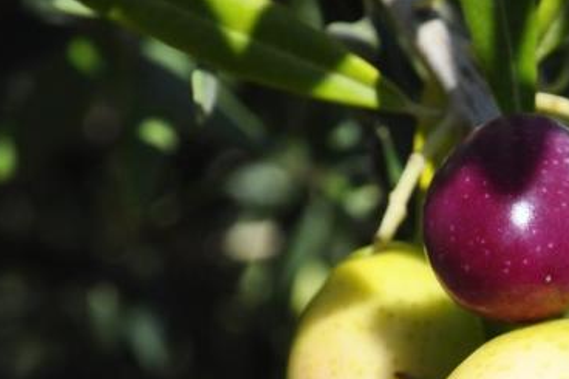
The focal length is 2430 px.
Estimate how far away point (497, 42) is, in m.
0.23
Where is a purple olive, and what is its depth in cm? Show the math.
Position in the image: (517, 220)
Edge pixels: (503, 320), (531, 115)
Span in pixels = √((531 − 503)² + (320 − 115)²) = 207 px
Physical span ≈ 1.8 cm
Depth = focal length × physical span ÷ span in pixels = 2430 × 1.8 ÷ 207 = 21.1 cm
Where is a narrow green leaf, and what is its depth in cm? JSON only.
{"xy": [207, 19], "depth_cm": 23.7}
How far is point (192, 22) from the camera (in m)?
0.24
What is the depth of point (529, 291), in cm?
21.0
